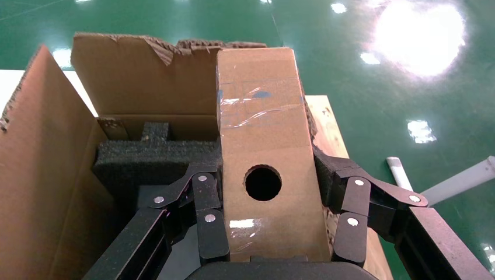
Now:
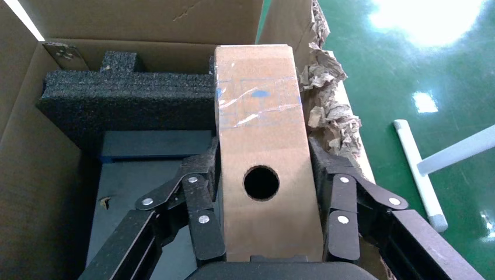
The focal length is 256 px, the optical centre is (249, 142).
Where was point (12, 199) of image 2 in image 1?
[74, 247]
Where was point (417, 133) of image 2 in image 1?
[409, 170]
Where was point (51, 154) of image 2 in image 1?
[97, 207]
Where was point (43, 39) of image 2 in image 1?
[97, 116]
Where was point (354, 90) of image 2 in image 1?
[348, 129]
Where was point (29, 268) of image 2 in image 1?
out of view
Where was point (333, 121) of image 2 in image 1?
hidden
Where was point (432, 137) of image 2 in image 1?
[423, 173]
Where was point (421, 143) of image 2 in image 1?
[414, 179]
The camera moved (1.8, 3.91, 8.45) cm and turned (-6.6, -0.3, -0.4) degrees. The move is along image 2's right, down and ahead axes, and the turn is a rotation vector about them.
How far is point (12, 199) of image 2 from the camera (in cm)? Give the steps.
Same point in image 1: (74, 247)
Lens distortion: small
Without the rotation = (74, 247) rotated by (6.6, 0.3, 0.4) degrees = (82, 213)
Disparity in x = 82 − 12 = 70 px
Pixels from centre = 82 − 249 = -167 px
Depth = (focal length × move right − pixels from centre × move ahead) ÷ disparity = (256 × 1.8 − (-167) × 8.45) ÷ 70 = (460.8 − (-1411.15)) ÷ 70 = 1871.95 ÷ 70 = 26.7 cm
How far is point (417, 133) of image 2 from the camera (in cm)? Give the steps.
Same point in image 1: (409, 170)
Lens distortion: small
Without the rotation = (409, 170) rotated by (6.6, 0.3, 0.4) degrees = (410, 142)
Disparity in y = 142 − 133 = 9 px, too small to triangulate
Depth by eye ≈ 123.2 cm
